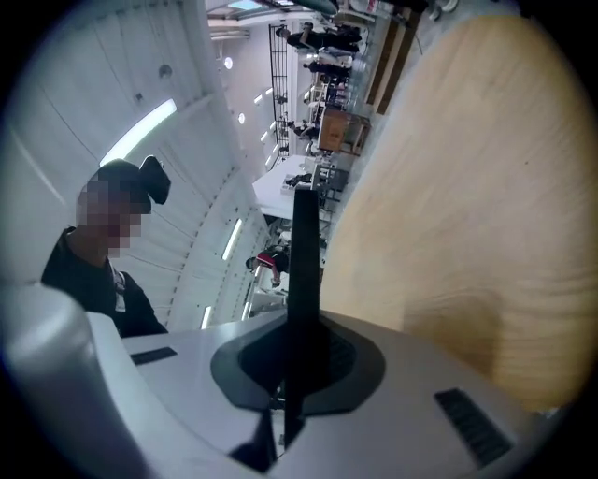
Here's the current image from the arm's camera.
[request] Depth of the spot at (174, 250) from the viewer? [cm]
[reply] 208.1
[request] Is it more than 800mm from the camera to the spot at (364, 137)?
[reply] Yes.
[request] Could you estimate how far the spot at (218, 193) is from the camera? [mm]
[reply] 3043
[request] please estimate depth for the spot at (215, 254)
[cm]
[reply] 343.5
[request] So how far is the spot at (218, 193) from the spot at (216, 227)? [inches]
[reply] 34.1
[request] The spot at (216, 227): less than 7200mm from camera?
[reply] Yes.
